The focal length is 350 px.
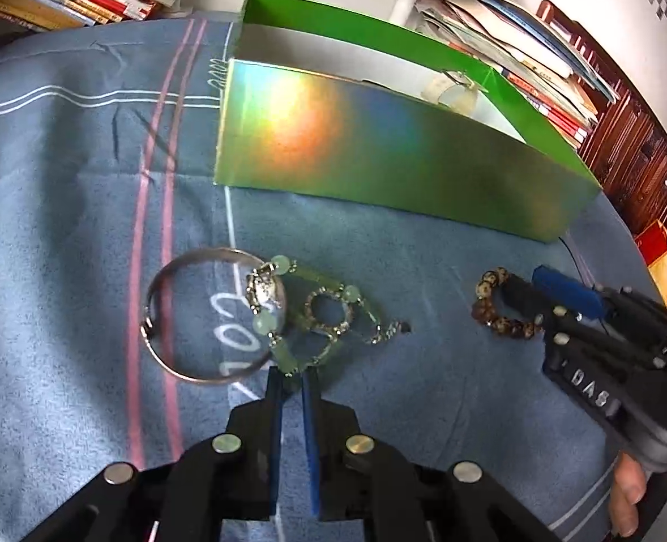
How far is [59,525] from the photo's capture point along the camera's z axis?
0.121 feet

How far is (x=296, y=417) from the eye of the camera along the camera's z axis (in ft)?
0.406

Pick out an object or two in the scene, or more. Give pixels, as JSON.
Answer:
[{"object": "jade bracelet", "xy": [283, 361]}]

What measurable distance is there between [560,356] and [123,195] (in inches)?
8.77

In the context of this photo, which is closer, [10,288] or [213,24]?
[10,288]

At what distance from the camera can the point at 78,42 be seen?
0.243m

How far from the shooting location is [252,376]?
12.6 centimetres

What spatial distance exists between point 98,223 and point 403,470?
0.162 m

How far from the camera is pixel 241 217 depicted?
6.67 inches

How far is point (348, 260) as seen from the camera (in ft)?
0.578

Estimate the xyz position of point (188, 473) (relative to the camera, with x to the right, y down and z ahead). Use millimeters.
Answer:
(-29, 43, 59)

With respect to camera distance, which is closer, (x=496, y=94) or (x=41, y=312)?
(x=41, y=312)

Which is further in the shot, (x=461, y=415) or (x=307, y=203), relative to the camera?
(x=307, y=203)

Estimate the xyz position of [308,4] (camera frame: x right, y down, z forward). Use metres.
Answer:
(-0.013, -0.244, 0.250)

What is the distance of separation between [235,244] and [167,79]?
184mm

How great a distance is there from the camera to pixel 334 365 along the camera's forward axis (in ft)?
0.462

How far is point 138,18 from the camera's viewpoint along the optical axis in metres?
0.290

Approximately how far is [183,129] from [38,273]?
130 millimetres
